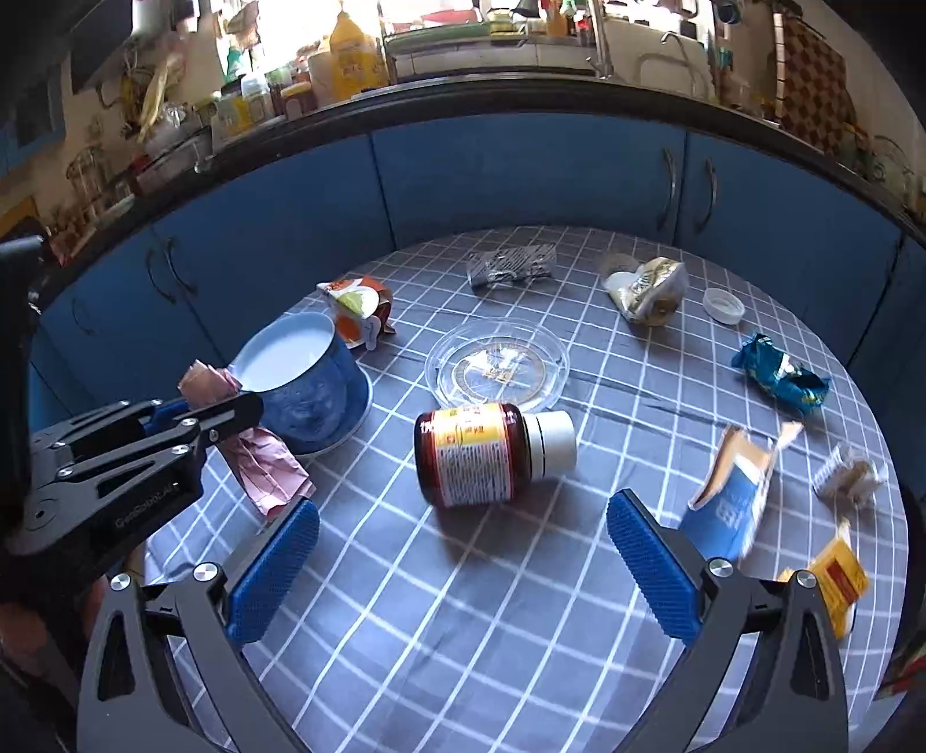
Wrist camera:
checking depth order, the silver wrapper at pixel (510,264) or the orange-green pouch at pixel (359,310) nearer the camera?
The orange-green pouch is in front.

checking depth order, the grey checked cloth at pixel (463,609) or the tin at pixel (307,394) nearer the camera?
The grey checked cloth is in front.

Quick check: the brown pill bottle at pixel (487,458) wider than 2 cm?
Yes

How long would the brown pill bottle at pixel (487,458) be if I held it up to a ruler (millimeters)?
68 mm end to end.

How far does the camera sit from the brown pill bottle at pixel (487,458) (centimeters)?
About 14.1 cm.

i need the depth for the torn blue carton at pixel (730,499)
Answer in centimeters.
Maybe 12.6 cm.

